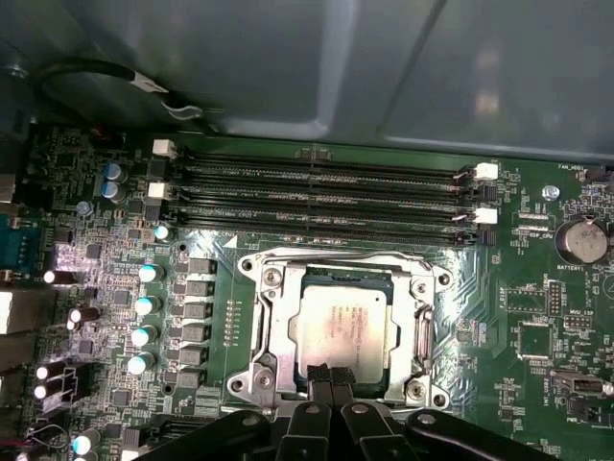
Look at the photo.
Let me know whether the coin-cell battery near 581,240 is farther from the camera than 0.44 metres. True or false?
false

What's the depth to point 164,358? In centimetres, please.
about 17.7 centimetres

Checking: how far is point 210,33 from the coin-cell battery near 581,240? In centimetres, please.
about 18.5 centimetres

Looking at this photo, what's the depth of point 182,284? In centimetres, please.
about 18.0 centimetres

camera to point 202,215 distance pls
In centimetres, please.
about 18.3 centimetres

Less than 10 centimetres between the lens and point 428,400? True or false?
false

